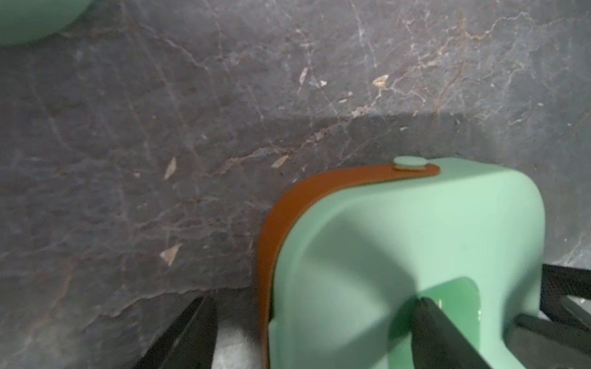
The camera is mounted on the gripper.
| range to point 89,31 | 7.6 centimeters |
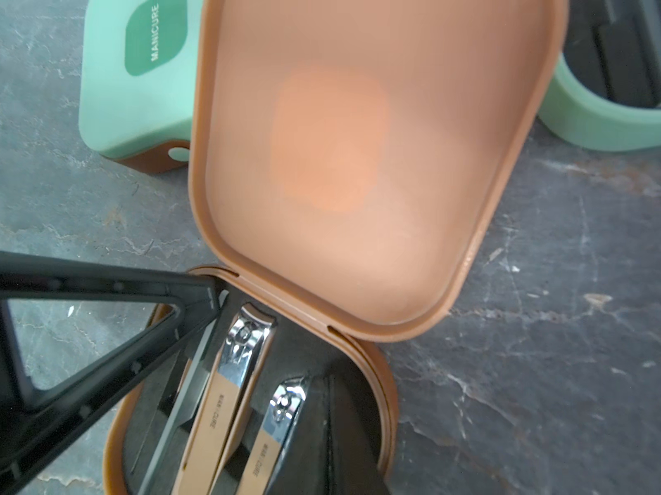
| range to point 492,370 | 9.8 centimeters |
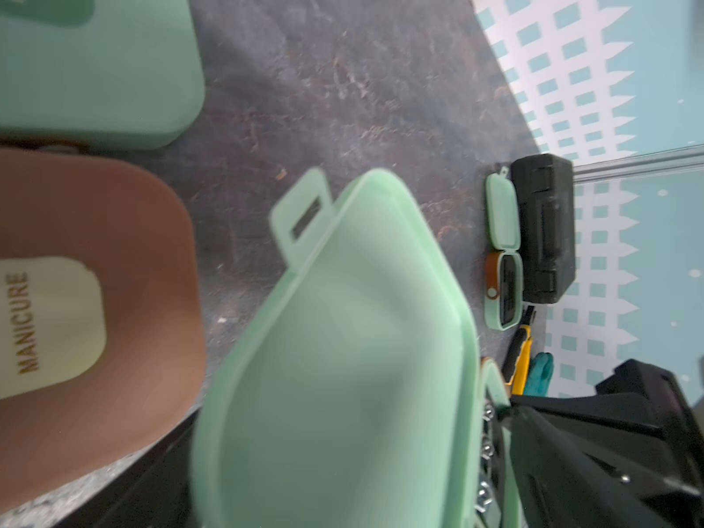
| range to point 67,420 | 10.5 centimeters |
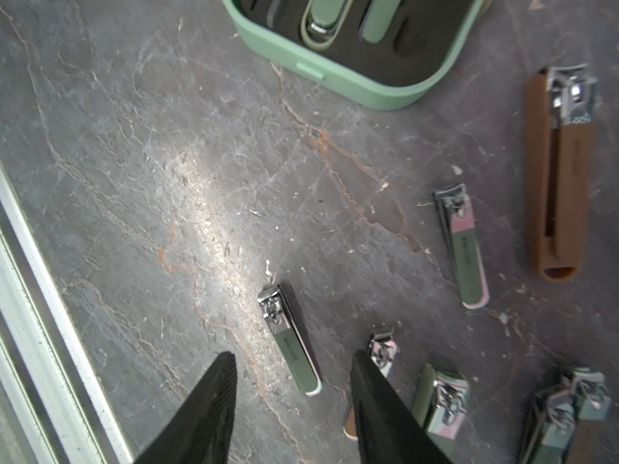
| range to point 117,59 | 12.9 centimeters |
